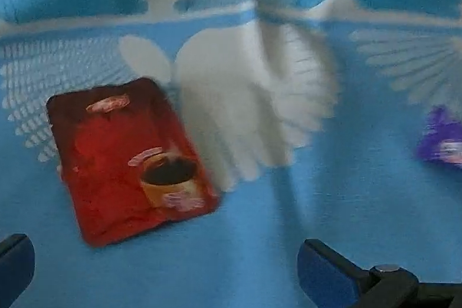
If the purple sweet stays put and the red coffee sachet near (133, 171) is nudged so they touch, which way is the red coffee sachet near (133, 171) nudged, right or left, as the camera sees it?
Answer: right
Suppose the red coffee sachet near (133, 171) stays put and the purple sweet is blown away from it. Would the purple sweet drift to the right in the photo?
Answer: yes
